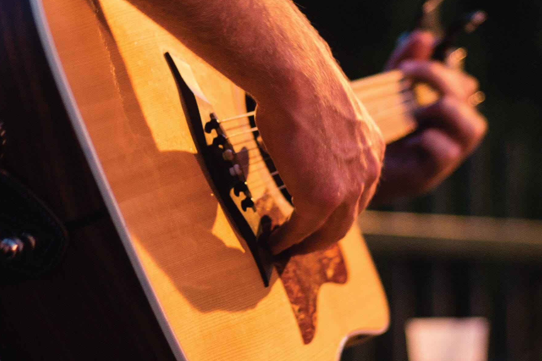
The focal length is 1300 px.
### What depth would a depth sensor at the camera report for the acoustic guitar? Tell me briefly.
Estimated at 0.751 metres.

### What's the overall length of the guitar bridge? Tell me briefly.
0.165 metres, roughly.

### Depth of the guitar bridge from the viewer? Tell me briefly.
I'd estimate 0.849 metres.

